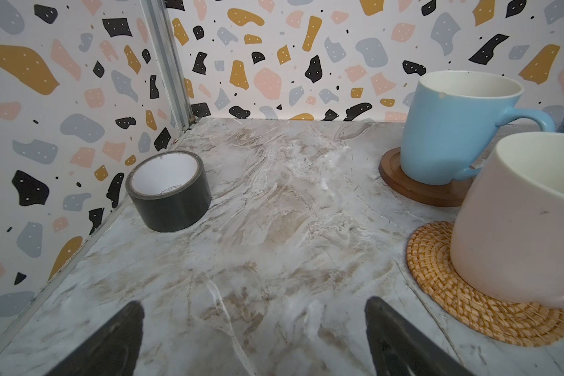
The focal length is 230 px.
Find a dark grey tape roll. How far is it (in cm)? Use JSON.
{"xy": [168, 213], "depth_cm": 25.1}
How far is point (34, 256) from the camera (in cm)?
27.1
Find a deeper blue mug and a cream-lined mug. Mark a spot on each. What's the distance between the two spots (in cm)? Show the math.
Deeper blue mug: pixel (463, 103), depth ≈ 20.8 cm
Cream-lined mug: pixel (514, 239), depth ≈ 14.6 cm
Gap across the image ≈ 10.7 cm
Depth gap = 20.8 - 14.6 = 6.2 cm
Distance = sqrt(gap across the image^2 + depth gap^2) = sqrt(10.7^2 + 6.2^2) = 12.4 cm
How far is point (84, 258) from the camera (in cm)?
25.1
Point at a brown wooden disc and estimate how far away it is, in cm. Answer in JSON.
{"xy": [447, 195], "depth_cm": 26.0}
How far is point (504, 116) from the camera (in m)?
0.21
